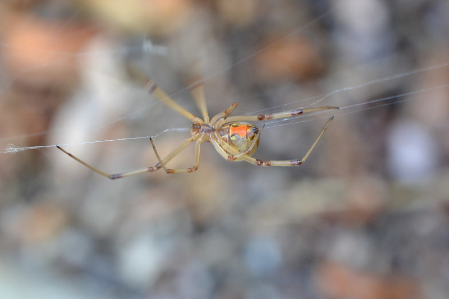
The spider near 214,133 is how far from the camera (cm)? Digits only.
6.7
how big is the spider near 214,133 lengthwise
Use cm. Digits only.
3.5
